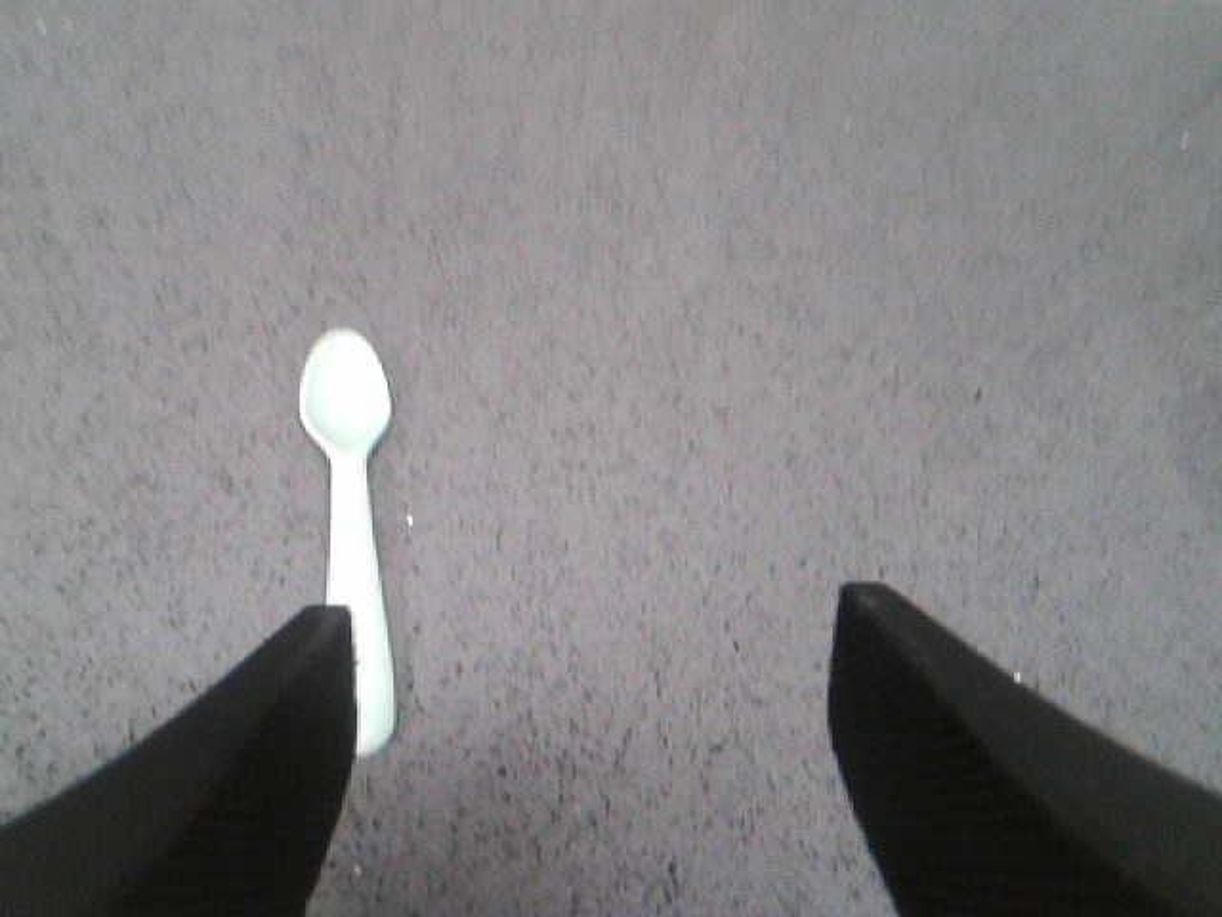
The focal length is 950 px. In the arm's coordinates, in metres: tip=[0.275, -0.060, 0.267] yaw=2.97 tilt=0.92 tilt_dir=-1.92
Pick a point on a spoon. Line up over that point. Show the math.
Spoon: pixel (346, 396)
Where the gripper would land: (425, 838)
Gap right in the picture ≈ -0.042 m
Gap up in the picture ≈ 0.148 m
Picture right, in the arm's axes = (cos(yaw), sin(yaw)) = (cos(2.97), sin(2.97)) = (-0.985, 0.171)
Picture up, in the arm's axes = (-sin(yaw), cos(yaw)) = (-0.171, -0.985)
Move = gap right · picture right + gap up · picture up = -0.042 · (-0.985, 0.171) + 0.148 · (-0.171, -0.985) = (0.016, -0.153) m
New position = tip + move = (0.275, -0.060) + (0.016, -0.153) = (0.291, -0.213) m
Distance to move = √(0.016² + (-0.153)²) = 0.154 m
Lined up before the move (within 0.02 m)? 0.154 ≥ 0.02, so no
